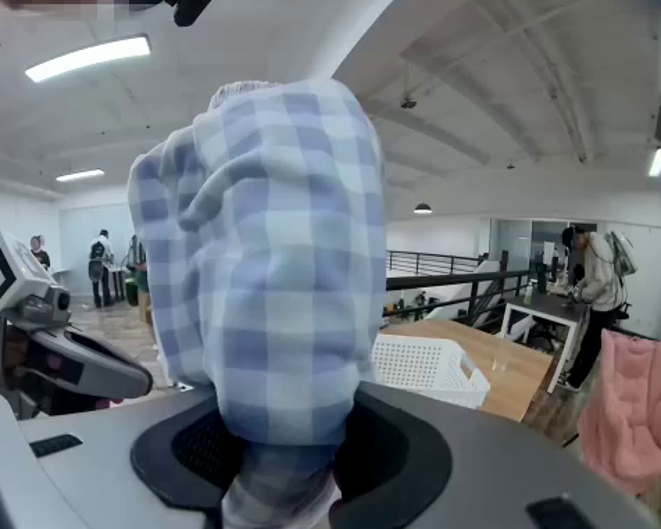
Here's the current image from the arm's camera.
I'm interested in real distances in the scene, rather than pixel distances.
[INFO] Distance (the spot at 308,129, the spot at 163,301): 10 cm.
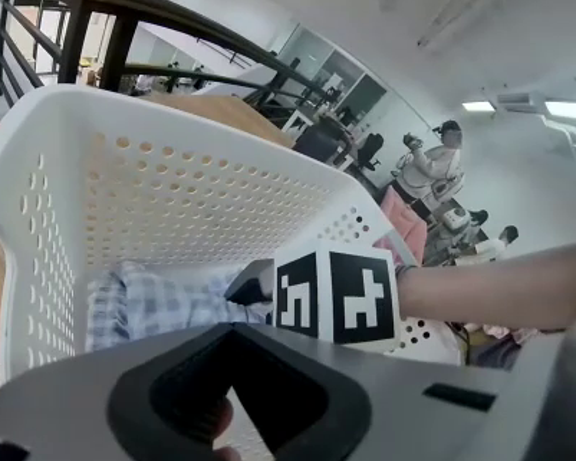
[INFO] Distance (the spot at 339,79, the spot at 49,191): 640 cm.
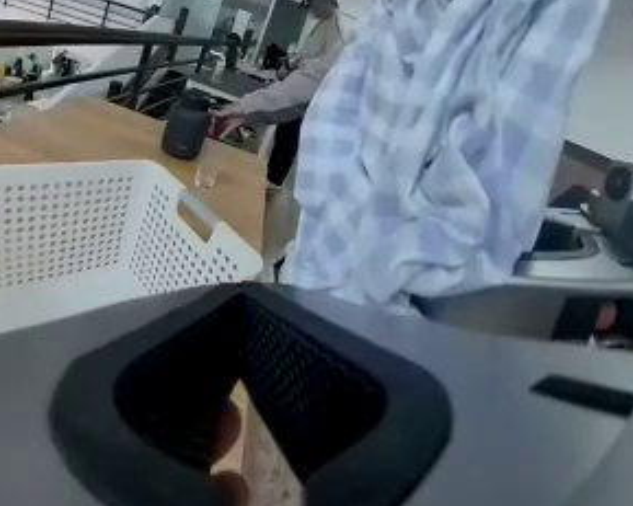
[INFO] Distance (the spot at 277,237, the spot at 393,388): 227 cm.
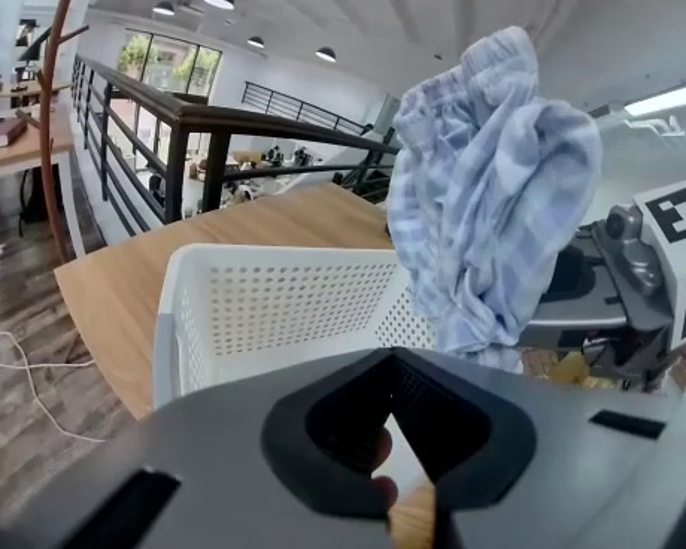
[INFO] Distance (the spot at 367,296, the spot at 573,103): 533 cm.
